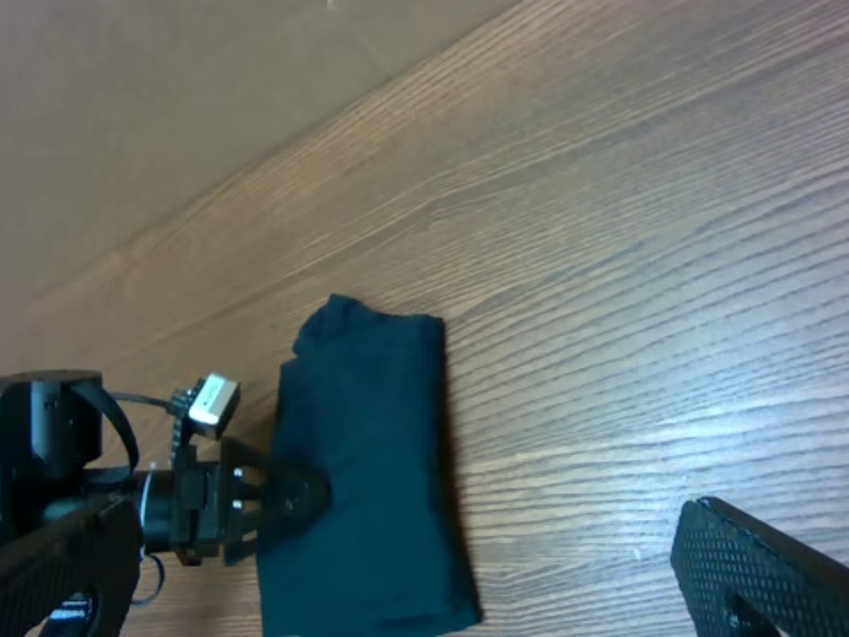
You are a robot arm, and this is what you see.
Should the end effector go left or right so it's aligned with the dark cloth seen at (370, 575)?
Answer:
left
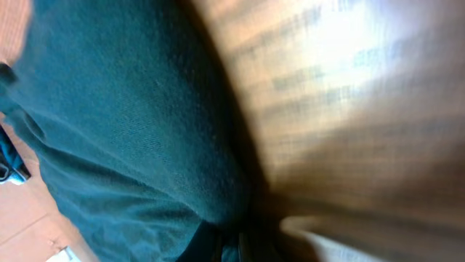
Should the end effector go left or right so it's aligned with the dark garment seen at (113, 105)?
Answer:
left
